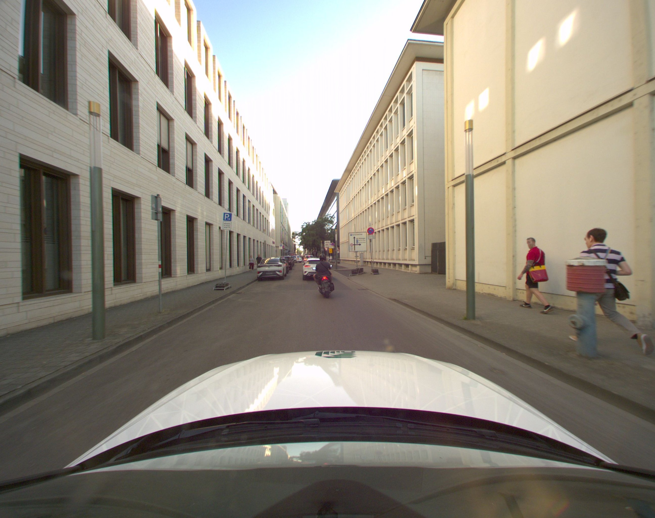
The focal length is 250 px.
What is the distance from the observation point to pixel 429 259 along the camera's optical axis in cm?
1723

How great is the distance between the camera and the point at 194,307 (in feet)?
25.2

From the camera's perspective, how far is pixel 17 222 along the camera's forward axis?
16.3ft

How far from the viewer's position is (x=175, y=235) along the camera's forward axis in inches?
439

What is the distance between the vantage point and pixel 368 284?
45.1 feet

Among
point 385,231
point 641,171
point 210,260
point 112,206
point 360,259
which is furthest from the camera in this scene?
point 360,259

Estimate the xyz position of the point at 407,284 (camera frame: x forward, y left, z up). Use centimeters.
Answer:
(1269, -393, -136)

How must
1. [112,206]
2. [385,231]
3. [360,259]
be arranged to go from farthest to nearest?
[360,259] > [385,231] > [112,206]

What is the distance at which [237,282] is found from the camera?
1498 centimetres

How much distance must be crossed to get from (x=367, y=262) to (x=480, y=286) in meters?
23.1

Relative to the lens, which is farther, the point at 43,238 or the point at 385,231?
the point at 385,231

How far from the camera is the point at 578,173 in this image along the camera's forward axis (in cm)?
547

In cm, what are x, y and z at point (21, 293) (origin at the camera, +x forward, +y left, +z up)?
(500, 635, -71)

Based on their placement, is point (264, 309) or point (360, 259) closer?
point (264, 309)

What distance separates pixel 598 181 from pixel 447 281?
573 centimetres

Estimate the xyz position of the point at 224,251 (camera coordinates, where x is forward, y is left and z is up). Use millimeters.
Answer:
(18145, 8008, 464)

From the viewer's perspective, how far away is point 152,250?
31.0ft

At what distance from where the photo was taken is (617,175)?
480 centimetres

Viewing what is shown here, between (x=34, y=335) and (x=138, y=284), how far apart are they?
12.4 ft

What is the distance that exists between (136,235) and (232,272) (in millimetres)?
11599

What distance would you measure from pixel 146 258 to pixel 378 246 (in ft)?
69.3

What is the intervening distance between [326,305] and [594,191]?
7034 millimetres

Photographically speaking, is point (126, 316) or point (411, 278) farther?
point (411, 278)
